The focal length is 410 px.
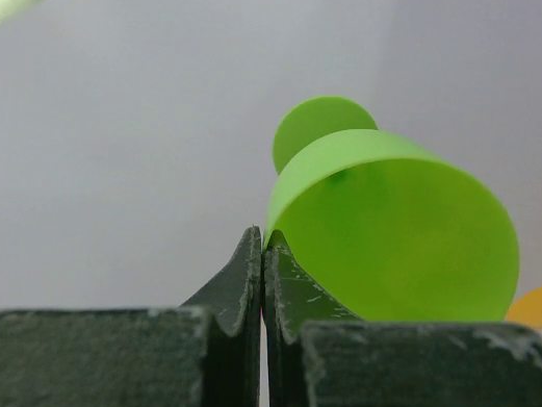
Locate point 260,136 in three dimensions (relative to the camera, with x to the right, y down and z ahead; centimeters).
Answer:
(-1.7, -10.8, 65.3)

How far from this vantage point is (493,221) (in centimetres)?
15.2

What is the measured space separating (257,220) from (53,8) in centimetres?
48.8

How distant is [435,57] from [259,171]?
34.6cm

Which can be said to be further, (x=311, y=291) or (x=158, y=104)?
(x=158, y=104)

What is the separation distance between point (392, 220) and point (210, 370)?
164 millimetres

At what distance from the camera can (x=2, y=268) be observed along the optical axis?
24.30 inches

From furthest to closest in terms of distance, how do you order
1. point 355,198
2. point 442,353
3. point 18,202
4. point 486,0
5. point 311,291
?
point 486,0 → point 18,202 → point 355,198 → point 311,291 → point 442,353

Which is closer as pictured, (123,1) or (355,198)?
(355,198)

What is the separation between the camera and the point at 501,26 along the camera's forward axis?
2.189 feet

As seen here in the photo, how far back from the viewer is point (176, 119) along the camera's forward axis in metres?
0.647

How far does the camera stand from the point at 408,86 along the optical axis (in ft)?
2.166

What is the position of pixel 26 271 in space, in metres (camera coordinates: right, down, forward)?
(-0.378, 0.104, 0.620)

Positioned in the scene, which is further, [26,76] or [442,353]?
[26,76]

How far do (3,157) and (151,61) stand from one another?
0.916 feet

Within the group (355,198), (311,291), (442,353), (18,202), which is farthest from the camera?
(18,202)

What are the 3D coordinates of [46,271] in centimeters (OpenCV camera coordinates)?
(-34.8, 10.5, 62.2)

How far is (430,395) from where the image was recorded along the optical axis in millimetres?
31

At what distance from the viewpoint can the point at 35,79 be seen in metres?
0.640

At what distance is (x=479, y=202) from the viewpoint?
0.512ft

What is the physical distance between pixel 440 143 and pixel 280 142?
47.3 centimetres

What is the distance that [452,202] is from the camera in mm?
166

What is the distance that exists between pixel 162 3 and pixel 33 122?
11.22 inches
